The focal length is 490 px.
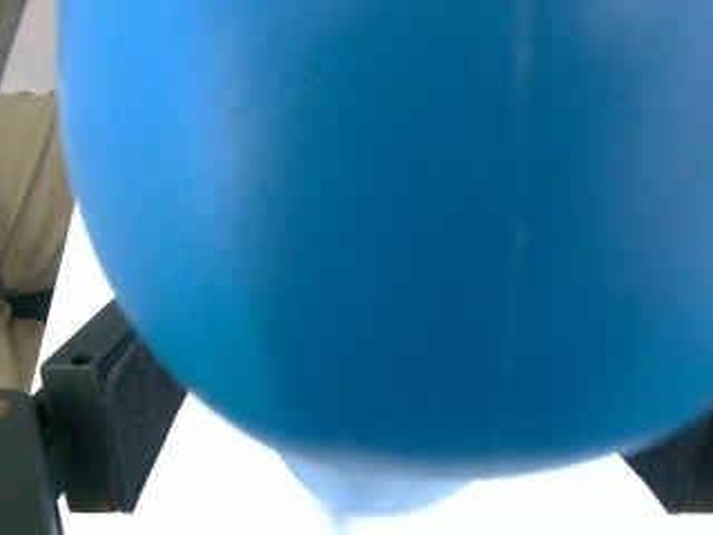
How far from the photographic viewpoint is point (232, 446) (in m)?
0.173

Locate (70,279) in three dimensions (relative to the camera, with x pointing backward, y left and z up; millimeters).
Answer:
(-202, 124, -5)

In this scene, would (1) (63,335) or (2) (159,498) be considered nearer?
(2) (159,498)

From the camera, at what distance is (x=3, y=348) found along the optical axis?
1.052ft

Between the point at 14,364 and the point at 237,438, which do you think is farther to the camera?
the point at 14,364

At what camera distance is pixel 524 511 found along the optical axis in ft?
0.540

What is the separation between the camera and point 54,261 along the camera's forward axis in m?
0.369

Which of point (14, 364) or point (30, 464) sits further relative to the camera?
point (14, 364)

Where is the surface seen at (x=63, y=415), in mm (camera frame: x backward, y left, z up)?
(-64, 40, -20)

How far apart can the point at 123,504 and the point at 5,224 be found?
0.373 meters

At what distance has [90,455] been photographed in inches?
2.57

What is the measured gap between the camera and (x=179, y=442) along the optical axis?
173mm

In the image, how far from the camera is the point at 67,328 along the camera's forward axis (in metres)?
0.192

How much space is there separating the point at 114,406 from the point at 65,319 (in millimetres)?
156

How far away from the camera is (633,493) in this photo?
0.168m

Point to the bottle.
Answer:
(426, 224)

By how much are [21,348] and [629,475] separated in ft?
1.194
